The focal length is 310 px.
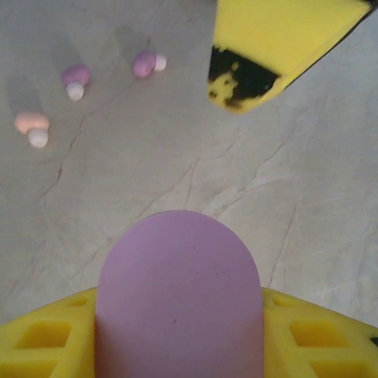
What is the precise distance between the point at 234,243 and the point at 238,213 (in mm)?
116

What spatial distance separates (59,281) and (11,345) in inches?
4.32

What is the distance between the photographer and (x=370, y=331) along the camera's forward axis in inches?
2.54

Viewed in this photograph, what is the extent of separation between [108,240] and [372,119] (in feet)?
0.696

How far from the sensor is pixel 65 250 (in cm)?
17.0

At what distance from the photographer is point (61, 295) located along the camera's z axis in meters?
0.158

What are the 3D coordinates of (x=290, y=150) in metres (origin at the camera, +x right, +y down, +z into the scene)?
(0.070, -0.026, 0.217)

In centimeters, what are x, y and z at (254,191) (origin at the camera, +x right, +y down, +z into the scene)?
(4.1, 0.2, 19.8)

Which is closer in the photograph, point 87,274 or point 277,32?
point 277,32

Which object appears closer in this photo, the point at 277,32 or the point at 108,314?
the point at 108,314

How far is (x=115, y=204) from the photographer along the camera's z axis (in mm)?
186

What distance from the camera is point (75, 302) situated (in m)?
0.078

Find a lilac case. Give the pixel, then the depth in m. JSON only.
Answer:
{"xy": [178, 307], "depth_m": 0.070}

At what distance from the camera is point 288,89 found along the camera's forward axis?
9.68 inches

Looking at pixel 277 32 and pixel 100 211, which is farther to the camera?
pixel 100 211

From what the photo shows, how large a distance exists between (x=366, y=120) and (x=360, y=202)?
0.244 feet

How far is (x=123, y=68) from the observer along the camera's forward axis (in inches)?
9.55

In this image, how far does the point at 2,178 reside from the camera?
0.187 meters

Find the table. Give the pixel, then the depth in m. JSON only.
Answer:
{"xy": [339, 204], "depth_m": 0.199}
